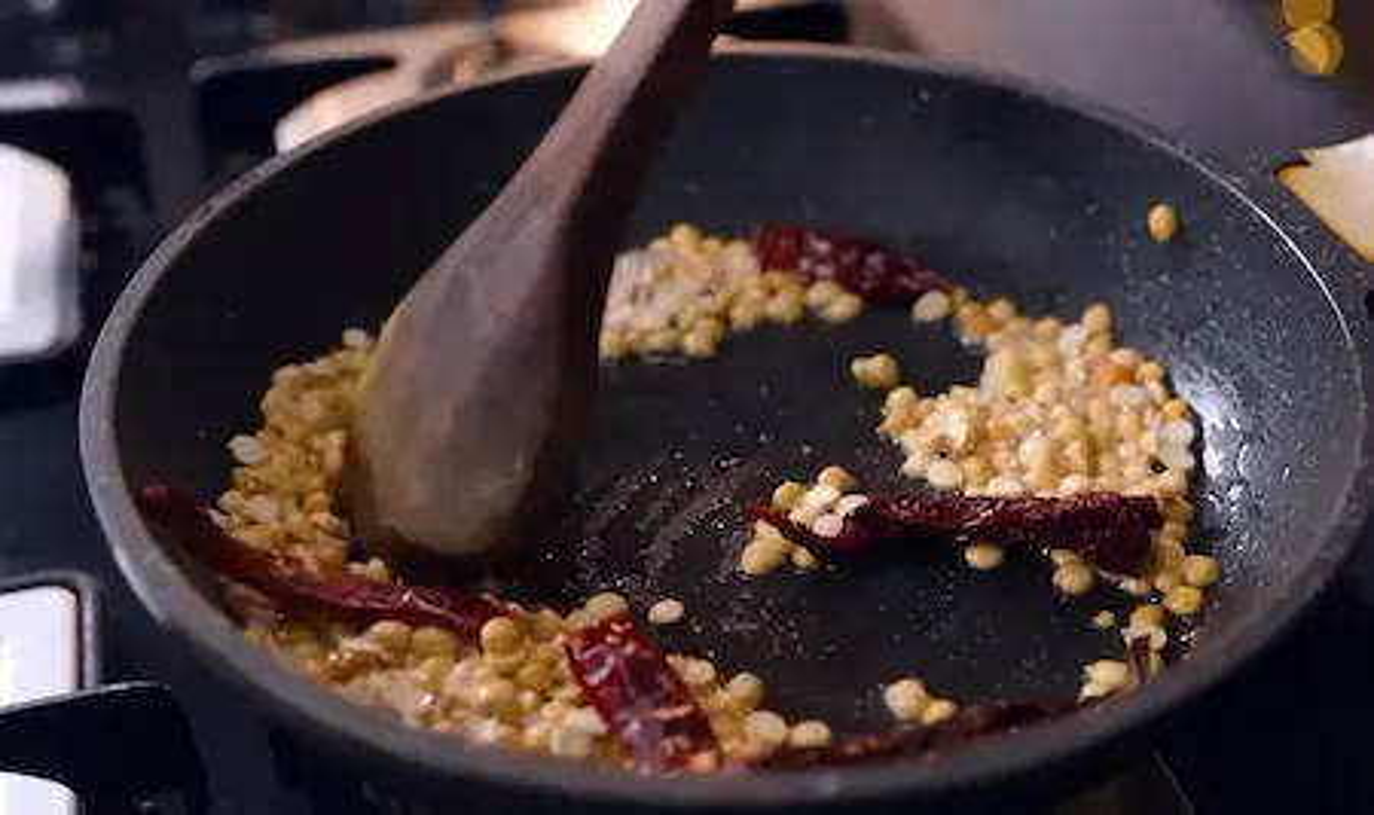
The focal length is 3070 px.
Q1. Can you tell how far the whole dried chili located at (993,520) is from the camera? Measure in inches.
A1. The depth is 19.2 in.

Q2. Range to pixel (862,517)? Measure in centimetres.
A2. It's about 49.0 cm away.

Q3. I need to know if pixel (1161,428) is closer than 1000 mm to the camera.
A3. Yes

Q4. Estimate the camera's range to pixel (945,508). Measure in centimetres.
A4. 49.2 cm.

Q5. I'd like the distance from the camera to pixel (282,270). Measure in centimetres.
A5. That's 52.2 cm.

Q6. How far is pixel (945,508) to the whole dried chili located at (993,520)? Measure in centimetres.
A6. My estimate is 0.9 cm.

